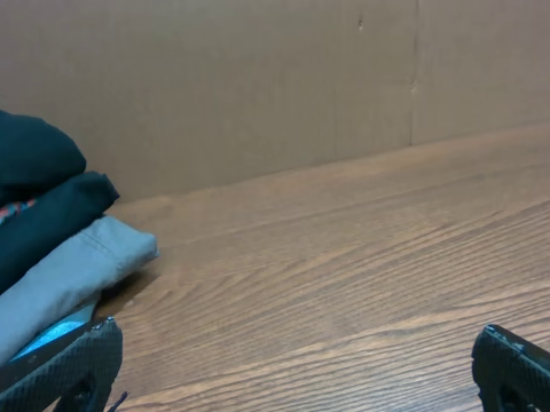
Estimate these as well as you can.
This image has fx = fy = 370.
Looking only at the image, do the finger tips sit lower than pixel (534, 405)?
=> No
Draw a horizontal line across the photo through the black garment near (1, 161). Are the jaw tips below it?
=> Yes
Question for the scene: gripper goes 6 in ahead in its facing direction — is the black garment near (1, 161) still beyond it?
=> Yes
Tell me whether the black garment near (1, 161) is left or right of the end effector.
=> Left
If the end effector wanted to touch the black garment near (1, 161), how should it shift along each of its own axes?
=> Left: 10.9 in; down: 1.6 in; forward: 10.0 in
